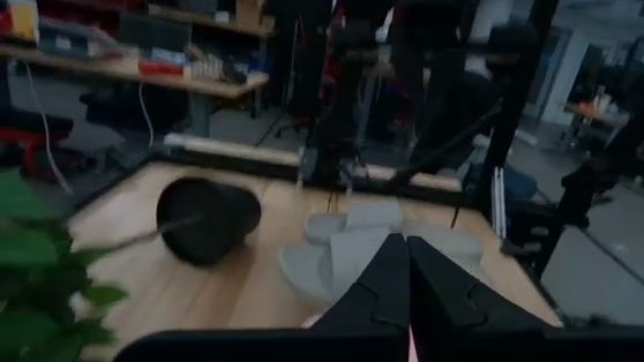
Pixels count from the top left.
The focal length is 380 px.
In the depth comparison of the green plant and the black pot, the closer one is the green plant.
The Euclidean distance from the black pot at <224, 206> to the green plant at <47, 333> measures 256 millimetres.
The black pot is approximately 125 millimetres in width.
